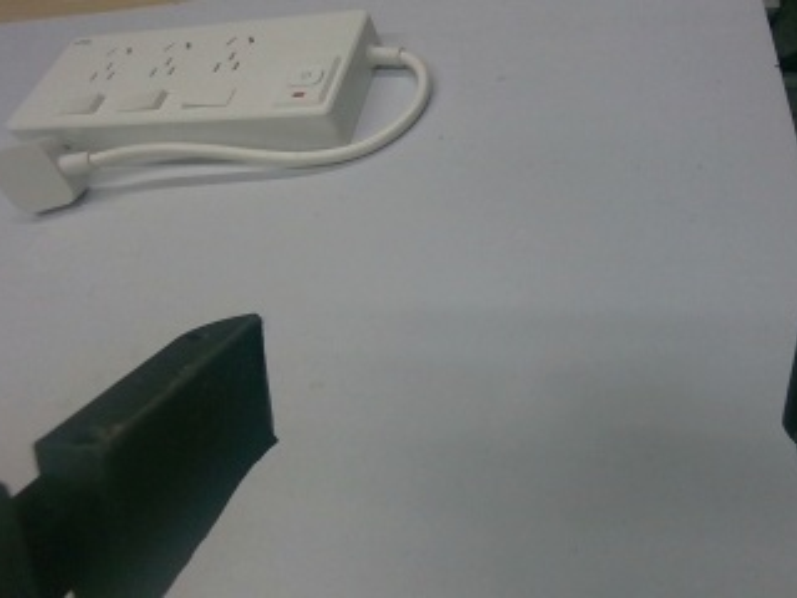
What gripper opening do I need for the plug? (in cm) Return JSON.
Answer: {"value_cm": 3.4}
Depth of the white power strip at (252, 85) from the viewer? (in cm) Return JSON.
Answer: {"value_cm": 28.8}
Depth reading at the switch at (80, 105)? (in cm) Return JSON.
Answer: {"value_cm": 31.0}
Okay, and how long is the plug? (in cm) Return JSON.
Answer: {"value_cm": 4.9}
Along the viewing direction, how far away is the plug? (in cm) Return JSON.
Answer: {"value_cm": 28.9}
